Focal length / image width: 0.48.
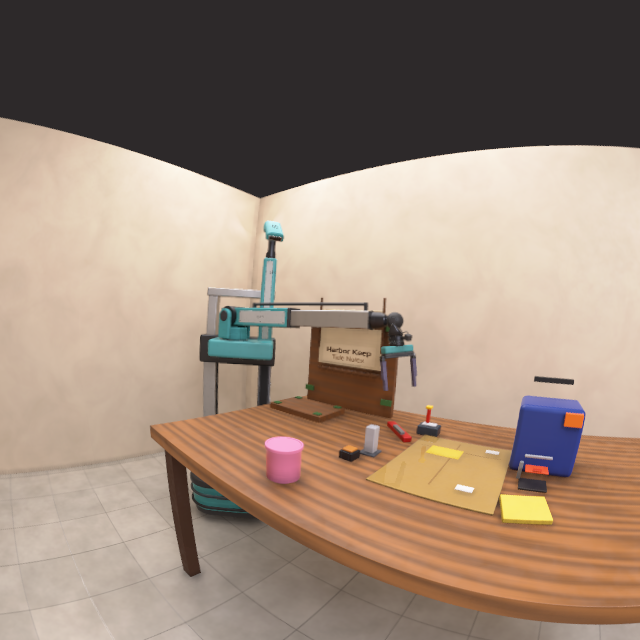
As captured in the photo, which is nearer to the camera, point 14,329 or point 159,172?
point 14,329

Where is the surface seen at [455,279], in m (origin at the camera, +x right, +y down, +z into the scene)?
(0.854, -0.255, 1.792)

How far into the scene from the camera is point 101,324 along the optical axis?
1.789 metres

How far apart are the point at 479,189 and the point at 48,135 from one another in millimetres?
2987

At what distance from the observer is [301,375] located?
2.504 meters

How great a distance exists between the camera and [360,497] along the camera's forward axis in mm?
669

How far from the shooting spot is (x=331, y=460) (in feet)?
2.913

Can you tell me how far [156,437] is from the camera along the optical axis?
3.118 ft

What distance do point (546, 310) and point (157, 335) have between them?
8.823 ft

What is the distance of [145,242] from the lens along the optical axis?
6.660 feet

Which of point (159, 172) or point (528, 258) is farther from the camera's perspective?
point (159, 172)

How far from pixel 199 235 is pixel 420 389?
6.976 feet

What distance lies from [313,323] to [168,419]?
1702 mm

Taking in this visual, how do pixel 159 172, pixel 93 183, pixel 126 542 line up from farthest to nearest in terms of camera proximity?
pixel 159 172
pixel 93 183
pixel 126 542

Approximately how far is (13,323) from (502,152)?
3.374 m

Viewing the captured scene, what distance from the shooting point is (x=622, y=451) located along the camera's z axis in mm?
685

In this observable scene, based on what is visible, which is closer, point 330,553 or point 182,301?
point 330,553

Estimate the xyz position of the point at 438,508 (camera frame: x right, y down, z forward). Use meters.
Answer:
(0.284, 0.451, 0.600)

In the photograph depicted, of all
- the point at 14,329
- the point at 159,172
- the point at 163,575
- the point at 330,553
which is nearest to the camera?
the point at 330,553

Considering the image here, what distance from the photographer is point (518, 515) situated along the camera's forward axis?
496 millimetres

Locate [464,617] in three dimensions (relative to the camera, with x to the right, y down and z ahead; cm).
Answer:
(58.9, 121.2, 72.2)

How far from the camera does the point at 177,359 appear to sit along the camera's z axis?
2.316 metres

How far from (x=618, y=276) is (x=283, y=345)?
2561mm
